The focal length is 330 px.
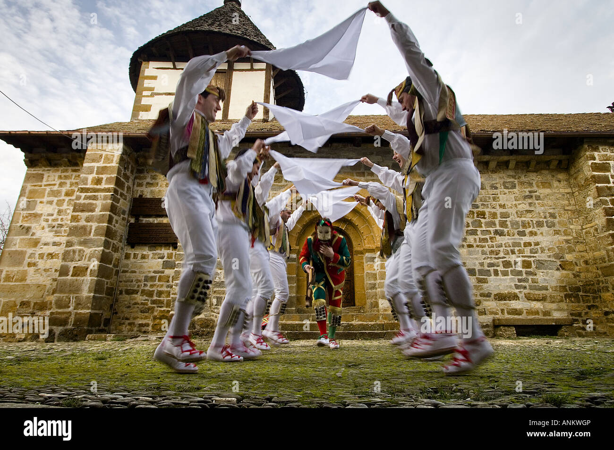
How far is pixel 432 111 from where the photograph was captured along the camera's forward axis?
2.21 metres

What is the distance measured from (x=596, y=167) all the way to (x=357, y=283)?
6.02m

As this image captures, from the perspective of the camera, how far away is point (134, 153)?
8617 millimetres

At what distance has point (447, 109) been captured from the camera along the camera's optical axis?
2.17 meters

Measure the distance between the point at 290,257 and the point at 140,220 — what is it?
390cm

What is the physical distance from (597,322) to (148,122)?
12406 mm

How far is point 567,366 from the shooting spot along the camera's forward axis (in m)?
2.69

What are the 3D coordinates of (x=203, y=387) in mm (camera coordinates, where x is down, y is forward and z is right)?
(840, 1721, -531)

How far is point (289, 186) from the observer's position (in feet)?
26.8

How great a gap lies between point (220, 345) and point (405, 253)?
214 cm

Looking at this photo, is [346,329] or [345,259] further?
[346,329]

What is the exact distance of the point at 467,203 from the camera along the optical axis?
2152 millimetres

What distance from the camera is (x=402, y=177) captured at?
13.5 ft

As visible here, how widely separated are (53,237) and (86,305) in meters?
2.60

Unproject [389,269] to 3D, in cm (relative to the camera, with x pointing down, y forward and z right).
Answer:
(56, 419, 104)

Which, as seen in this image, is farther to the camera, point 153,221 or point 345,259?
point 153,221

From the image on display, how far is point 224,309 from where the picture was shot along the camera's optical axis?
9.54 feet

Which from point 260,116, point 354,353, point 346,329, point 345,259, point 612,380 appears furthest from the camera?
point 260,116

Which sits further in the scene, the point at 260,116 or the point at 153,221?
the point at 260,116

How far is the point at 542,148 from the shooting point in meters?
8.03

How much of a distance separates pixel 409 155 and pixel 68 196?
9064 millimetres

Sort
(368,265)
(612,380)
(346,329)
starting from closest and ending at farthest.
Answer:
(612,380) < (346,329) < (368,265)

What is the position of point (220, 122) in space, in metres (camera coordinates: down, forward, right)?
(-2.78, 9.08, -2.35)
